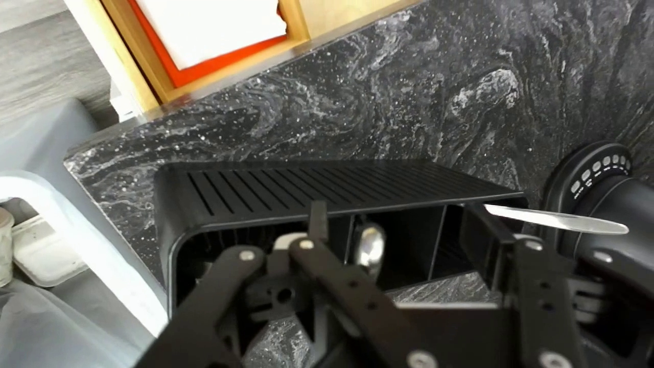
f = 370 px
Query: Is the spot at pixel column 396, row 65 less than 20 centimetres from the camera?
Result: no
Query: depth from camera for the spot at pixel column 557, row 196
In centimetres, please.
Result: around 48.3 centimetres
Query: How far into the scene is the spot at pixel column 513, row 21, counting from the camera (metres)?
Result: around 0.364 metres
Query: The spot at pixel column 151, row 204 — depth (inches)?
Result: around 10.3 inches
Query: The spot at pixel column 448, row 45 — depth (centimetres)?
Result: around 33.7 centimetres
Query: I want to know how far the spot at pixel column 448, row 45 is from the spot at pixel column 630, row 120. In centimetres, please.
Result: around 38.7 centimetres
